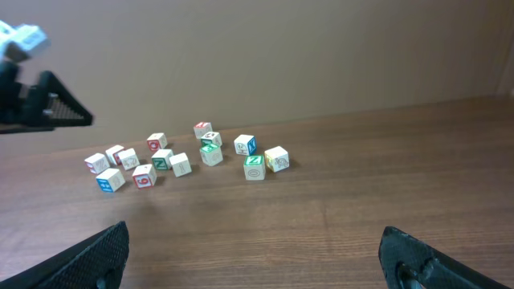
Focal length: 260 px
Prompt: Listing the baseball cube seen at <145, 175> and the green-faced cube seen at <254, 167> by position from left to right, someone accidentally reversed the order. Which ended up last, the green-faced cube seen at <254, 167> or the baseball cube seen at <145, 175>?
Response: the baseball cube

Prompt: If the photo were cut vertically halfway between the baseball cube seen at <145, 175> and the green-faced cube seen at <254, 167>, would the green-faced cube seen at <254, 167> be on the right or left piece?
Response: right

